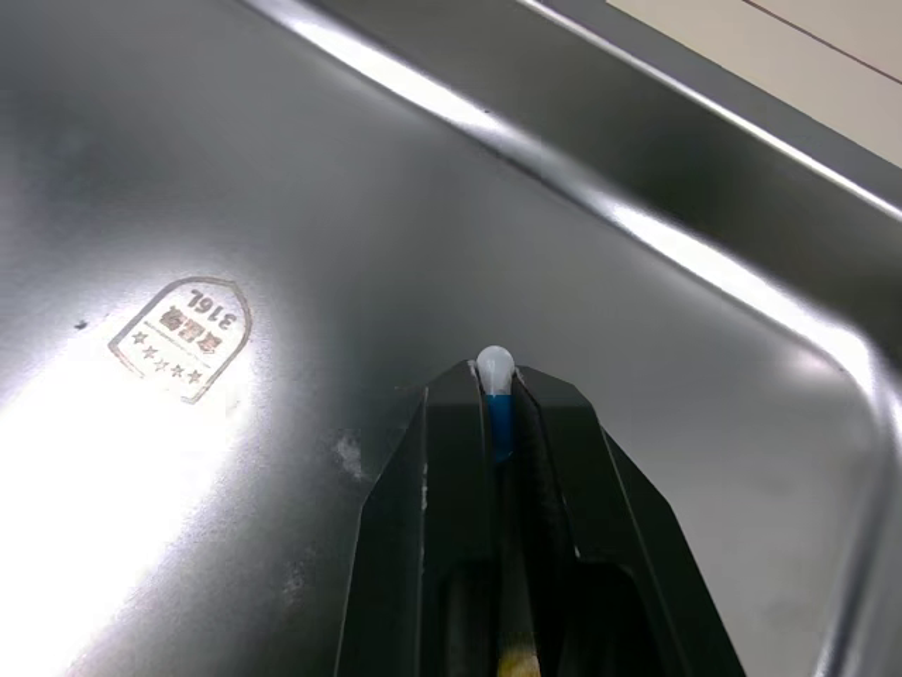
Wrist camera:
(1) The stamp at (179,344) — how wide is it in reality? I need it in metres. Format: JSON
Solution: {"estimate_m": 0.024}
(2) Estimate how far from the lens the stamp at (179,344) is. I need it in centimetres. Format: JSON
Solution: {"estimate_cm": 10.3}
